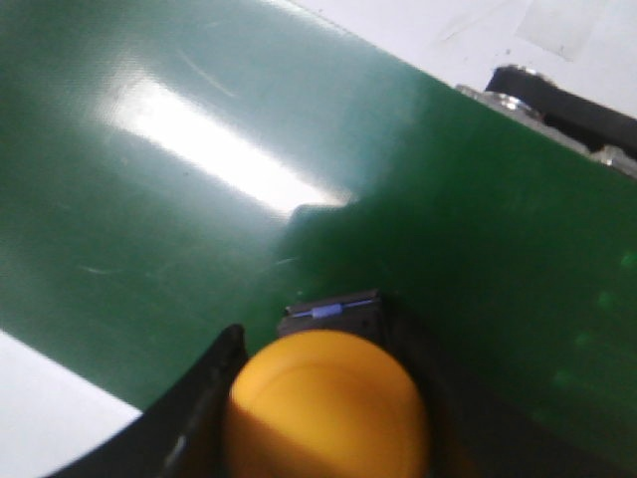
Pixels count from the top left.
**Question:** How much farther from the viewer is the spot at pixel 563,354 than the yellow button seen at 326,408? Tell me briefly.
**Answer:** My estimate is 3.2 in.

**Question:** Now find how far the yellow button seen at 326,408 is from the spot at pixel 431,106. Tell me briefly.
**Answer:** roughly 4.5 in

**Question:** How far away from the viewer does the spot at pixel 224,369 sit? Tell me briefly.
**Answer:** 3.6 in from the camera.

**Question:** How far from the camera would you say the spot at pixel 328,68 is? Tell me briefly.
**Answer:** About 6.5 in.

**Question:** what depth is the spot at pixel 560,166 at
Tell me briefly.
**Answer:** That's 6.3 in.

**Question:** Report the depth value at the spot at pixel 431,106. Tell me briefly.
**Answer:** Close to 6.4 in.

